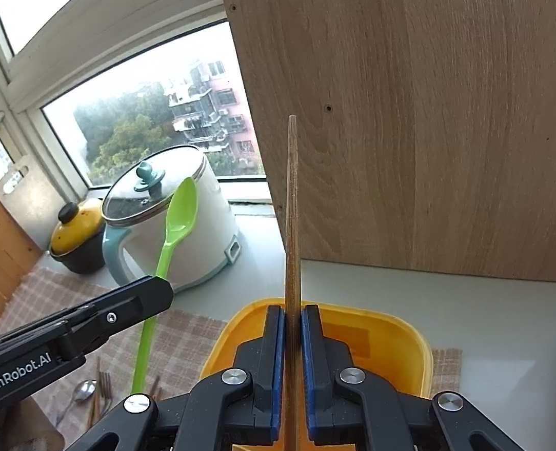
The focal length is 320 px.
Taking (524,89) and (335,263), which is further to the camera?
(335,263)

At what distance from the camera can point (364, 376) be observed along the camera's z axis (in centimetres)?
7.6

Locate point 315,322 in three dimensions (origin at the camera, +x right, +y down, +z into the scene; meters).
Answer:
(0.013, 0.034, 0.106)

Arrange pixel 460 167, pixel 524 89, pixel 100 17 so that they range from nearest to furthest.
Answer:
pixel 524 89 < pixel 460 167 < pixel 100 17

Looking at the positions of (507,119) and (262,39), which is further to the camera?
(262,39)

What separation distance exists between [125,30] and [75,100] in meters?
0.331

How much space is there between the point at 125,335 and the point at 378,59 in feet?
1.562

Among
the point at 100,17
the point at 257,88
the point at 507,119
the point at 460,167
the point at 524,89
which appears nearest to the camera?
the point at 524,89

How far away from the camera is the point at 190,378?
340 millimetres

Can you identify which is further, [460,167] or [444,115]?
[460,167]

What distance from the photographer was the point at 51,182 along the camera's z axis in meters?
0.693

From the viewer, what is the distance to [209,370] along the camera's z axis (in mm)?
199

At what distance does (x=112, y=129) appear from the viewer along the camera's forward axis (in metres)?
0.597

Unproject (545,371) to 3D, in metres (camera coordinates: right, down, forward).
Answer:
(0.284, 0.155, 0.217)

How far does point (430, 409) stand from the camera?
2.44 inches

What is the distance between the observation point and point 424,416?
62 mm

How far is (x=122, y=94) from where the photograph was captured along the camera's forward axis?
0.519 meters

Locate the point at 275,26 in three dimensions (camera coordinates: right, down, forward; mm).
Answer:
(-5, -191, 261)

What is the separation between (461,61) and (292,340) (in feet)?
0.850

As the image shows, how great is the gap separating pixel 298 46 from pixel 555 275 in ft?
1.320

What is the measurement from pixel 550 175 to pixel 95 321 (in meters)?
0.378

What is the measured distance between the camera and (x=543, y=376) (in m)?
0.215

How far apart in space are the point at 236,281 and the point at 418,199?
267 millimetres
